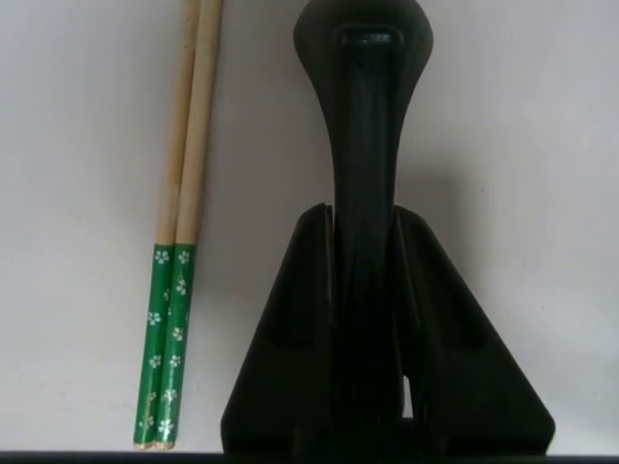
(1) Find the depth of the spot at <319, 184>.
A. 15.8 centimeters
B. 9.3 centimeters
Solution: A
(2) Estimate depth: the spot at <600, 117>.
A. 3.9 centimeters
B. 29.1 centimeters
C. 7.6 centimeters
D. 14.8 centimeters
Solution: D
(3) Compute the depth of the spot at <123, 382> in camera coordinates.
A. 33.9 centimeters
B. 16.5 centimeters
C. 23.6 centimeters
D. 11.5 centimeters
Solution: B
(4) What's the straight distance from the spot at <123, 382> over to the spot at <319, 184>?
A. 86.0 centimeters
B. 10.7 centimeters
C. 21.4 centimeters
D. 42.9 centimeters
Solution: B
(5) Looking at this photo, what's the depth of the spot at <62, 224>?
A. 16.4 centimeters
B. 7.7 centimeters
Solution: A
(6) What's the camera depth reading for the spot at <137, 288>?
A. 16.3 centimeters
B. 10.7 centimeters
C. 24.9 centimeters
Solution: A
